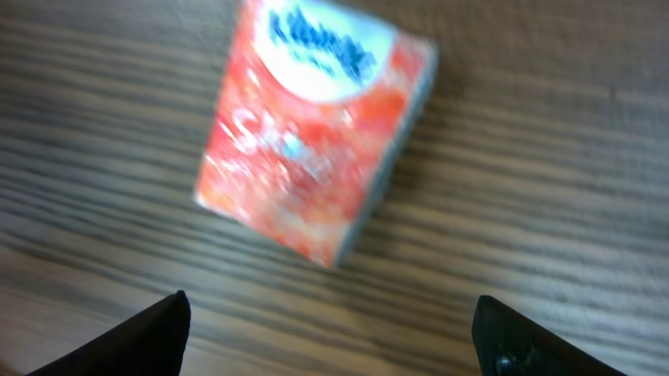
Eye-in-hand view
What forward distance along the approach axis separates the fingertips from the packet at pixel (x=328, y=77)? Approx. 0.9 inches.
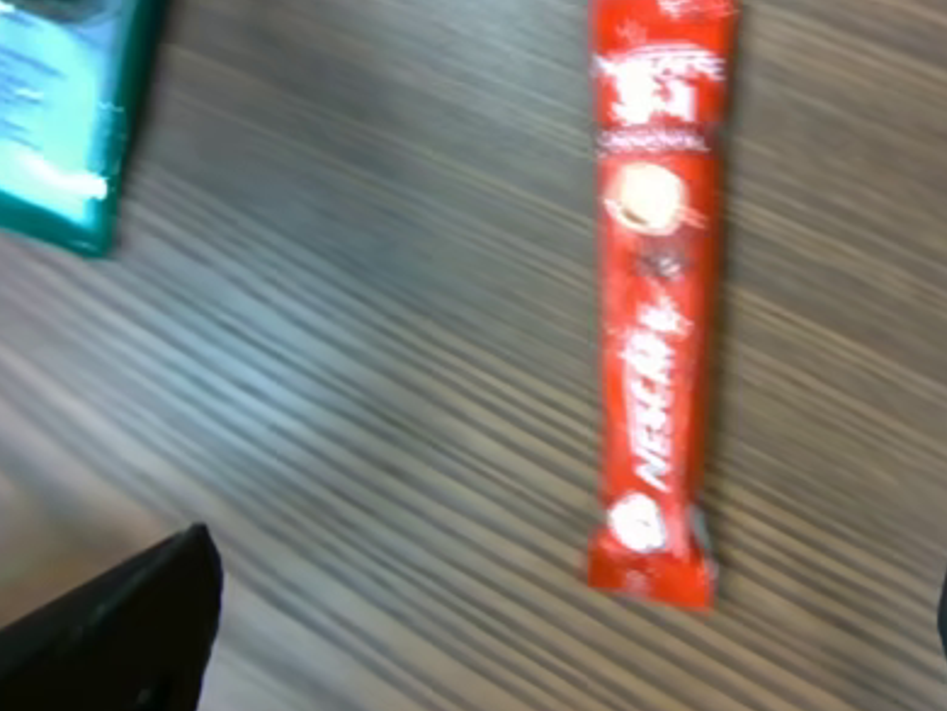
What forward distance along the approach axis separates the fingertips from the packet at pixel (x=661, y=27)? Approx. 4.8 inches.
